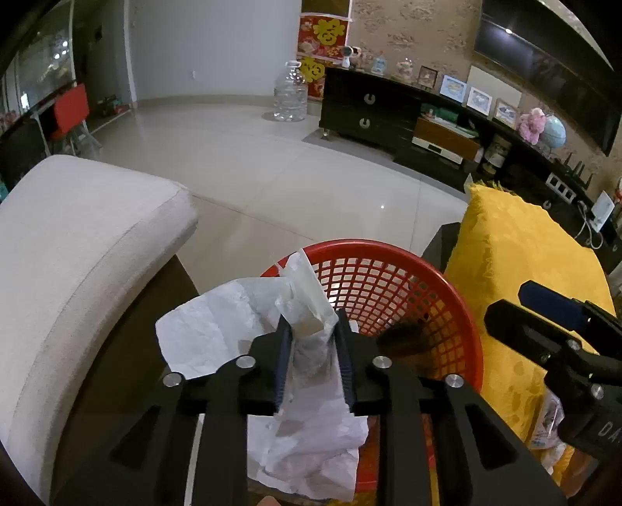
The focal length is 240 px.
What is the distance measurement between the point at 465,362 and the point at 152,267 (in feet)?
1.082

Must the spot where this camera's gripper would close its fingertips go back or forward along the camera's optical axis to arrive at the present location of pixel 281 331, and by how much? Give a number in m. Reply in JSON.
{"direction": "back", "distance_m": 0.035}

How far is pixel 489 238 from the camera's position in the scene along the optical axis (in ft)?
0.876

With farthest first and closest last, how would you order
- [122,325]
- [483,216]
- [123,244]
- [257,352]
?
[483,216], [122,325], [123,244], [257,352]

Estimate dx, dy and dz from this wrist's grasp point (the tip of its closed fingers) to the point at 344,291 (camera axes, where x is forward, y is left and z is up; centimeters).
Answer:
(12.5, -3.6, 0.0)

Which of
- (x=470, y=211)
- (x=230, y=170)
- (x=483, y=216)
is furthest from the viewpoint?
(x=230, y=170)

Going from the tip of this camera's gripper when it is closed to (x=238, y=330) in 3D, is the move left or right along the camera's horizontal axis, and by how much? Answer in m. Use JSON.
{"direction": "left", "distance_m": 0.035}

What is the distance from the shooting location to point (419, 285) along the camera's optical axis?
213 millimetres

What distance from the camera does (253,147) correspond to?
1123 mm

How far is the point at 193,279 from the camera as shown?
0.631 meters

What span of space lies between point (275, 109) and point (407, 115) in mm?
891

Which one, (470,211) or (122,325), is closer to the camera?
(122,325)

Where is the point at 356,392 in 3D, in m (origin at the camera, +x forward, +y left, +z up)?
(0.064, -0.014, -0.041)

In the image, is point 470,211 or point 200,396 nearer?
point 200,396

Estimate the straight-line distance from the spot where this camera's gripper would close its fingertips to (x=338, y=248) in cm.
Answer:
9.6

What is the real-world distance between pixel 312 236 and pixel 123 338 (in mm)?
614

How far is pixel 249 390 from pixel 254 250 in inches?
26.15

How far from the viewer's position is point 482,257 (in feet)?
0.849

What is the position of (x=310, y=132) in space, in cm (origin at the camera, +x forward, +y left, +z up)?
(127.5, 0.4, 74.3)

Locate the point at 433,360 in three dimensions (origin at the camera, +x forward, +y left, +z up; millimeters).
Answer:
(201, -122, -101)

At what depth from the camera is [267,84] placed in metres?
1.473

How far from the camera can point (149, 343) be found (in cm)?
28.7

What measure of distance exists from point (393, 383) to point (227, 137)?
1.452m

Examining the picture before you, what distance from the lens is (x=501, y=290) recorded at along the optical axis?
0.213 meters

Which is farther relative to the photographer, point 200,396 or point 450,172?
point 450,172

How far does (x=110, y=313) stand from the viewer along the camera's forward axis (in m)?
0.179

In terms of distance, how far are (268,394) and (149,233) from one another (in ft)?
0.759
